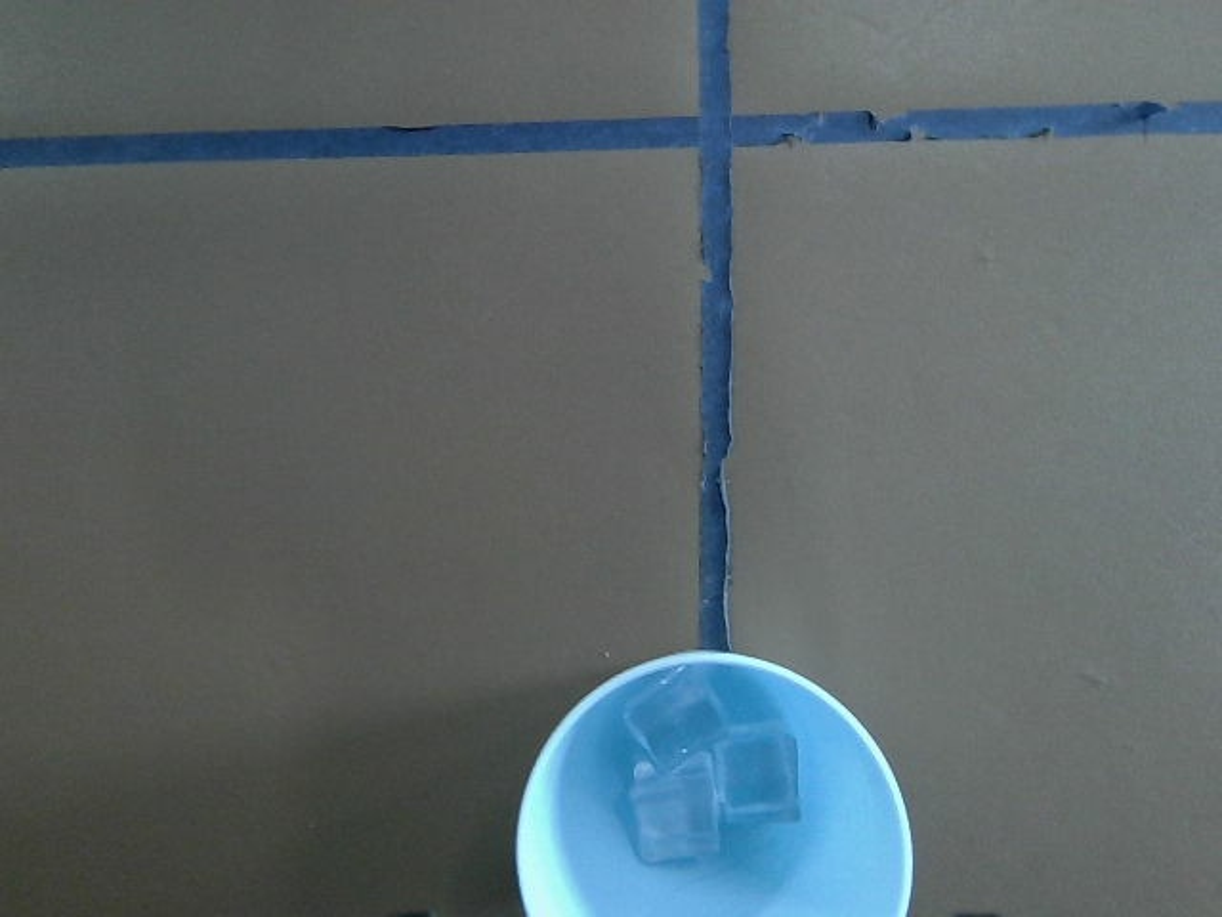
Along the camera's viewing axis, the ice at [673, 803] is twenty-five centimetres out.
